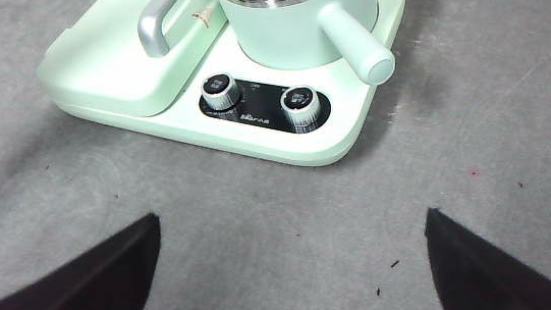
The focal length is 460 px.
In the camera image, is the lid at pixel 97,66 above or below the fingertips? above
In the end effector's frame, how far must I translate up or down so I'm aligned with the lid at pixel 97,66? down: 2.0 in
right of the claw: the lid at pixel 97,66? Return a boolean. false
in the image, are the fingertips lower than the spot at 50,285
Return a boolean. false
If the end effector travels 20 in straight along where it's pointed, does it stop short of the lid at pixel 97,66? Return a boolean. false
